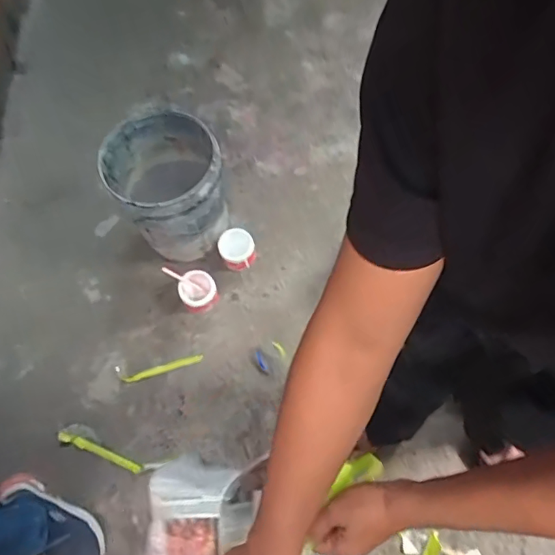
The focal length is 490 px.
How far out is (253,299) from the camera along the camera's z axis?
153.1 cm

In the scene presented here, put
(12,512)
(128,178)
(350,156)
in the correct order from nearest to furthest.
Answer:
(12,512)
(128,178)
(350,156)

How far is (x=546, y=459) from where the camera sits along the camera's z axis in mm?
420

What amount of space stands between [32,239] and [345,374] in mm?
1444

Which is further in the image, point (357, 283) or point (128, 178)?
point (128, 178)

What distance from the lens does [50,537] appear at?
117.6 cm

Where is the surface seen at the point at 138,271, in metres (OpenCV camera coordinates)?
(-0.445, -0.020, 1.576)

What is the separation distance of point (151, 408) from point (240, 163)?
84.4cm

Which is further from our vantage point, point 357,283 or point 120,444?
point 120,444

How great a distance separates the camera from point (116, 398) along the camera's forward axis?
4.704 feet

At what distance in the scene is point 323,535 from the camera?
0.526 meters

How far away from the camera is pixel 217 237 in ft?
5.045

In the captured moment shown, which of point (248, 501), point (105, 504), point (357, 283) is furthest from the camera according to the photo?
point (105, 504)

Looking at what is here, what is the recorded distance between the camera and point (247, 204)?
1.655 metres

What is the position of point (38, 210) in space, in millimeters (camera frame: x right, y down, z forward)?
(-806, -225, 1662)

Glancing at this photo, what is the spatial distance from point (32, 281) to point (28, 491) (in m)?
0.613

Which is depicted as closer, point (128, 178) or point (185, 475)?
point (185, 475)

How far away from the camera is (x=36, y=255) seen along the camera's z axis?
1542 millimetres

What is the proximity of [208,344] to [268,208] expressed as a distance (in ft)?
1.641

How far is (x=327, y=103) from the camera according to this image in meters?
1.765

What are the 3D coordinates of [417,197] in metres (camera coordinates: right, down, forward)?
(0.084, -0.048, 0.294)

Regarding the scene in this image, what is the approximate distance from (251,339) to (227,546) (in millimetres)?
873

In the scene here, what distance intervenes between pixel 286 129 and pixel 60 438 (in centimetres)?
123.4
